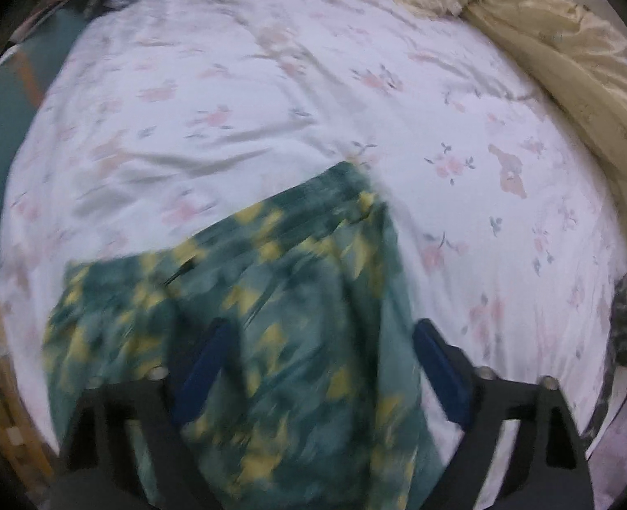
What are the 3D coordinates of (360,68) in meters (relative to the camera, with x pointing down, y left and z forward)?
(-0.202, -0.049, 0.216)

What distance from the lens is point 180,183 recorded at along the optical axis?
0.625ft

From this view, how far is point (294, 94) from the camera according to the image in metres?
0.212

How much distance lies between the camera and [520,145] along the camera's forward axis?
21.1 centimetres

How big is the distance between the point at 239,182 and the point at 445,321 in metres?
0.198

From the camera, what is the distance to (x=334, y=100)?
0.682ft

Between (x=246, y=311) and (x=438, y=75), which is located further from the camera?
(x=438, y=75)

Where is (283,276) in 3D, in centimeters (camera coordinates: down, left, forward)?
(1.4, 2.0, 16.9)

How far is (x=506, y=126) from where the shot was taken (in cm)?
21.6

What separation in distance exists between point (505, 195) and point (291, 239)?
8.35 inches

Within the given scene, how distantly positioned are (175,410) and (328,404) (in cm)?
11.7

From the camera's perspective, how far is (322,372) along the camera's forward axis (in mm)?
159

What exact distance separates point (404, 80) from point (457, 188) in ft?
0.449

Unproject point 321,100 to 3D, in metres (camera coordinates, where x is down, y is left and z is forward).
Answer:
(-0.146, -0.006, 0.209)

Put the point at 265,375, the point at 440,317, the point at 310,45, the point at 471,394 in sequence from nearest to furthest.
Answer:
the point at 471,394
the point at 265,375
the point at 440,317
the point at 310,45

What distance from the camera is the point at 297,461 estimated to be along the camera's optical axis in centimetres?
13.3

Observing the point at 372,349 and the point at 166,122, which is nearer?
the point at 372,349

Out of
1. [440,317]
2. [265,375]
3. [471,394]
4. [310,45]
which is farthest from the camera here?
[310,45]

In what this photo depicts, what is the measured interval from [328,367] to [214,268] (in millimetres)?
103

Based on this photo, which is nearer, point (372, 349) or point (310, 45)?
point (372, 349)

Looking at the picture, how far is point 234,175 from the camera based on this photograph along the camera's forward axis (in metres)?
0.194

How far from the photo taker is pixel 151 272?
0.162 metres

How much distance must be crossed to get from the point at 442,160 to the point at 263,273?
18.2cm
